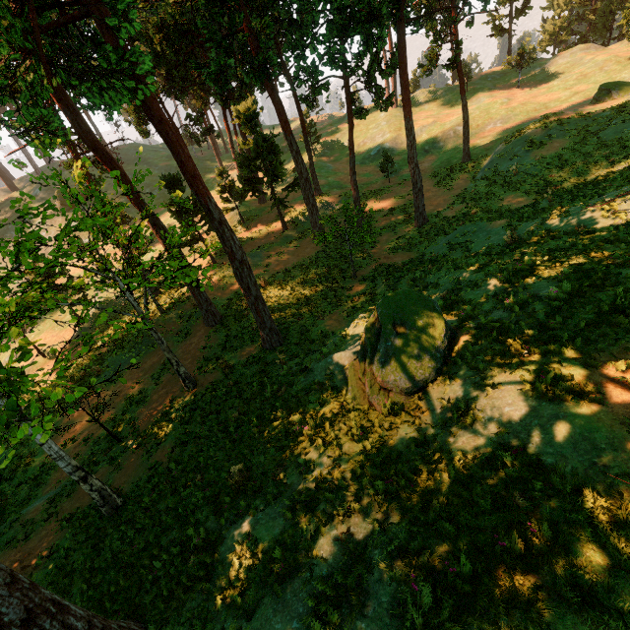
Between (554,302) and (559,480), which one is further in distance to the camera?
(554,302)

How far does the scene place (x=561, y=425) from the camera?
5973 millimetres

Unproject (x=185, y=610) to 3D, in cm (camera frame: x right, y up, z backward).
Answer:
(-317, -725, -772)

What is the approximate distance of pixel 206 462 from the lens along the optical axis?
11938 mm

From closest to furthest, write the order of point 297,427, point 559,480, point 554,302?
point 559,480, point 554,302, point 297,427

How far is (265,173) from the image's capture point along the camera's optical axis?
91.2 ft

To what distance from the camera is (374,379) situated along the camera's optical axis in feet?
32.5

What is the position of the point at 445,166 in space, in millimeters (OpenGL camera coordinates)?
(14182, 16108, -34250)

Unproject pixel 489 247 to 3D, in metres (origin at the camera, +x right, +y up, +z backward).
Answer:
(9.03, 3.49, -16.28)

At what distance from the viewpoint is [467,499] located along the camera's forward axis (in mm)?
5805

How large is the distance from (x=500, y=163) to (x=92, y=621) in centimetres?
3534

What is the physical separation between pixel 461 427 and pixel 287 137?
2365 centimetres

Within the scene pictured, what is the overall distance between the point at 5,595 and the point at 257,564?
179 inches

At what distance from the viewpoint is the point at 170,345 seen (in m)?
22.5

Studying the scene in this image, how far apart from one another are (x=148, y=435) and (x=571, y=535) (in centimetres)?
1611

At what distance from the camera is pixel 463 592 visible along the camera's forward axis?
4586 millimetres

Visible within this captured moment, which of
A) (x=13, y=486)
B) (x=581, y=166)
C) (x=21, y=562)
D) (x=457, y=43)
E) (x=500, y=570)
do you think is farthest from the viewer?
(x=457, y=43)

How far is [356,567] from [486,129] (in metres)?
45.8

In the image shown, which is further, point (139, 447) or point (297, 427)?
point (139, 447)

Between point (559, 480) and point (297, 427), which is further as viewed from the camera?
point (297, 427)

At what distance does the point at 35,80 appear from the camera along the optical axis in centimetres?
1246

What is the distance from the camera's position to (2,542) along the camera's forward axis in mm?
12711

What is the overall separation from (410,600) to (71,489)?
627 inches
